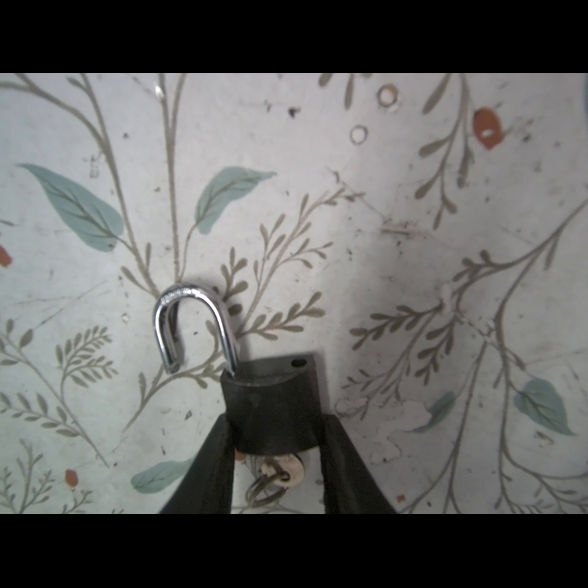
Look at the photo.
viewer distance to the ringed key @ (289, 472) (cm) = 10
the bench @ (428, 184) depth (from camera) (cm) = 8
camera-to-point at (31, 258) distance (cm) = 8
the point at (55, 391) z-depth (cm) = 9
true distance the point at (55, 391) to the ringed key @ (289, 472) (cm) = 9
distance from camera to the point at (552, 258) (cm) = 9
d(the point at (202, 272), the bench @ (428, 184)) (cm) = 8
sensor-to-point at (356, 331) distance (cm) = 9
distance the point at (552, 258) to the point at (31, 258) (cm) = 17
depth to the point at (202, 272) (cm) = 8
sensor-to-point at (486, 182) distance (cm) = 8
